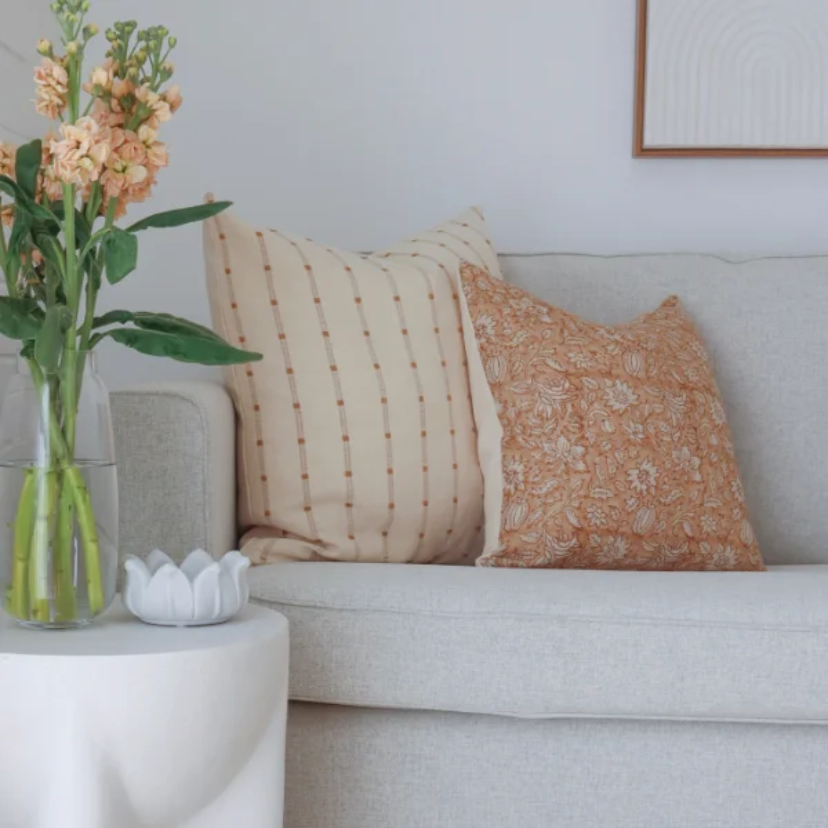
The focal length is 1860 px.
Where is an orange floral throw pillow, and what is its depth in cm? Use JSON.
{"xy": [599, 438], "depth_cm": 264.6}
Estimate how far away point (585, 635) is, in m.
2.329
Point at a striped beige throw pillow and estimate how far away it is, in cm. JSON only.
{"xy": [351, 392], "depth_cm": 269.5}
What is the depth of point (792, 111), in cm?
337.4
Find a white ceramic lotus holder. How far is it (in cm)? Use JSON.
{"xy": [186, 588], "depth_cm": 220.4}
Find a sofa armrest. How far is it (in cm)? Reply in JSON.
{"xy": [175, 468], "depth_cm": 250.2}
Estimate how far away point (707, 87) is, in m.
3.374
